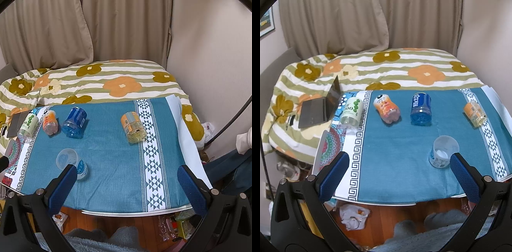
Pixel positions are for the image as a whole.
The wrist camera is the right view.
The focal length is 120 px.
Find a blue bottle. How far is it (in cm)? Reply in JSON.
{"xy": [421, 108], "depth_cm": 32.8}
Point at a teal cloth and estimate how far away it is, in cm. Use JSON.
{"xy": [397, 151], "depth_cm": 31.6}
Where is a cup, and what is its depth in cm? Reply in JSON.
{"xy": [443, 152], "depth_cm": 29.7}
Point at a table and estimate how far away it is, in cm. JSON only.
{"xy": [393, 201], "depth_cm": 23.1}
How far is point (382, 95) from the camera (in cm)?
36.9
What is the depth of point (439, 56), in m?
1.057
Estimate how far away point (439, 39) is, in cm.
121.8
